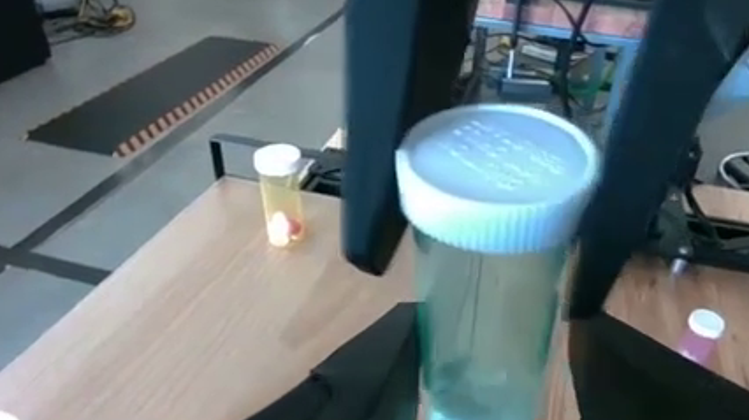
lateral and vertical end effector move to the pale green bottle at <493, 280>: Left 4 mm, up 20 mm.
depth of the pale green bottle at <493, 280>: 83 mm.
